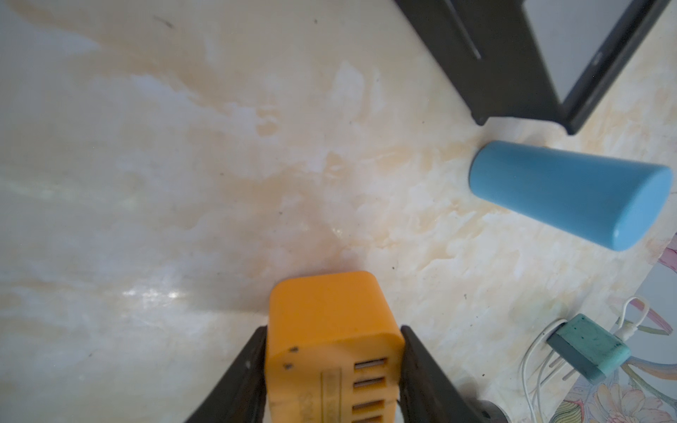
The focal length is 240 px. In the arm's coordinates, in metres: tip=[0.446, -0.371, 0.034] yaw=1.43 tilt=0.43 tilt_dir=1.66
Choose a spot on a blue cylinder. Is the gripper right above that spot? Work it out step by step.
Blue cylinder: pixel (600, 197)
Where the gripper would land: (335, 340)
Offset right in the picture ~ 0.084 m
Offset up in the picture ~ 0.054 m
Picture right, in the arm's axes = (cos(yaw), sin(yaw)) = (cos(1.43), sin(1.43)) = (0.140, 0.990)
Picture up, in the arm's axes = (-sin(yaw), cos(yaw)) = (-0.990, 0.140)
Move = offset right * picture right + offset up * picture up = 0.084 * (0.140, 0.990) + 0.054 * (-0.990, 0.140) = (-0.042, 0.091) m
Goal = tip + move = (0.446, -0.371) + (-0.042, 0.091) = (0.404, -0.280) m
Distance to move = sqrt((-0.042)**2 + 0.091**2) = 0.100 m
Lined up (within 0.02 m)? 0.100 >= 0.02, so no
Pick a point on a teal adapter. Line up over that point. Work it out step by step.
Teal adapter: pixel (584, 344)
Where the gripper would land: (335, 340)
Offset right in the picture ~ 0.268 m
Offset up in the picture ~ -0.128 m
Picture right, in the arm's axes = (cos(yaw), sin(yaw)) = (cos(1.43), sin(1.43)) = (0.140, 0.990)
Picture up, in the arm's axes = (-sin(yaw), cos(yaw)) = (-0.990, 0.140)
Move = offset right * picture right + offset up * picture up = 0.268 * (0.140, 0.990) + (-0.128) * (-0.990, 0.140) = (0.164, 0.247) m
Goal = tip + move = (0.446, -0.371) + (0.164, 0.247) = (0.610, -0.124) m
Distance to move = sqrt(0.164**2 + 0.247**2) = 0.296 m
Lined up already (within 0.02 m)? 0.296 >= 0.02, so no
